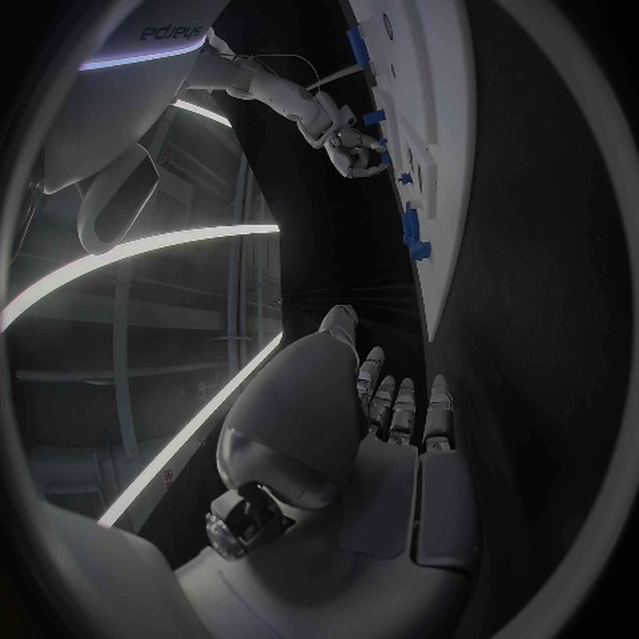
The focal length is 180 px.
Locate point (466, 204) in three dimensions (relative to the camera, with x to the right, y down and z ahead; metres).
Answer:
(0.090, -0.058, 0.084)

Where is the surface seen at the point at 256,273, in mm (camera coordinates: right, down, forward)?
(-930, -525, 2439)

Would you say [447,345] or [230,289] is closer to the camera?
[447,345]

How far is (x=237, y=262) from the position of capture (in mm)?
2277

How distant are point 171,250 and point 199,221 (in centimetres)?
52.6

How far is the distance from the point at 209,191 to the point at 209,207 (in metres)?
0.209

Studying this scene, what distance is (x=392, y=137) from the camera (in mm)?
219

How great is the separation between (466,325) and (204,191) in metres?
2.939

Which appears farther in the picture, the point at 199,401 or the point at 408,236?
the point at 199,401

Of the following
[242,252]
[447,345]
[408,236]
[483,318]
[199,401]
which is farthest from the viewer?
[242,252]

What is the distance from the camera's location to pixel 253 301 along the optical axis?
2.382 m

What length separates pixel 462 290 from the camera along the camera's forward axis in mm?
122

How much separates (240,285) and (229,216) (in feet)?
3.090

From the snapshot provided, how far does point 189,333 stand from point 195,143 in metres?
2.177

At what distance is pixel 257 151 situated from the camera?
1.060 metres

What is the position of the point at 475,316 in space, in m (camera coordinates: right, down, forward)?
(0.106, -0.002, 0.100)

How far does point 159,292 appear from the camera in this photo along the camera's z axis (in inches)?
60.03

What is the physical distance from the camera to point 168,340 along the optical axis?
5.153 ft

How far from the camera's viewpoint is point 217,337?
208.5cm

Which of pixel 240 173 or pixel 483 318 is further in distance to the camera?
pixel 240 173

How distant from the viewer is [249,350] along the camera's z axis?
2276 millimetres

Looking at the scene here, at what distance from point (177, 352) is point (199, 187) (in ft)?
5.796

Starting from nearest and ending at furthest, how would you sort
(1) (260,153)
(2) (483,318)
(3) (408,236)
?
(2) (483,318) < (3) (408,236) < (1) (260,153)
